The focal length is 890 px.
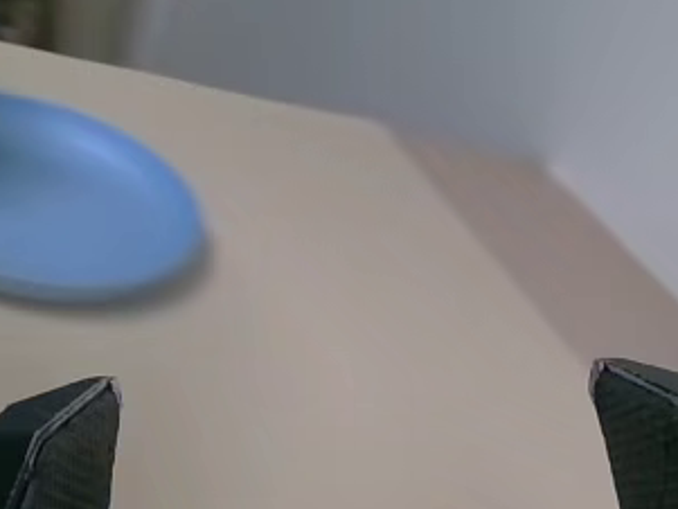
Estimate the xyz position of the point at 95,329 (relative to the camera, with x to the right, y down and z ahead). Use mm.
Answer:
(-120, 37, 431)

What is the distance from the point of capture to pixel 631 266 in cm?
80.2

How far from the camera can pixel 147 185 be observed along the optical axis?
0.555 m

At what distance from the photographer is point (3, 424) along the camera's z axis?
0.077m

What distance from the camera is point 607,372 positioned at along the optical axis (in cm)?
10.2

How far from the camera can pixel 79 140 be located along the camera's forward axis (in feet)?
1.835

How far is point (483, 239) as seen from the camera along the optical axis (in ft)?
2.398

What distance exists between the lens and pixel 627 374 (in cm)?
9.6

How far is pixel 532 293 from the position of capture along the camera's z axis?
68.1 centimetres

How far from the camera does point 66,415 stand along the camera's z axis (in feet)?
0.264
